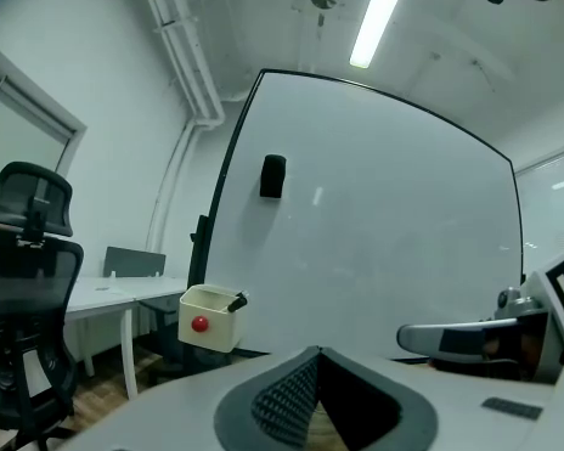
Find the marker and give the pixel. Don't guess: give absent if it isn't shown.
[236, 302]

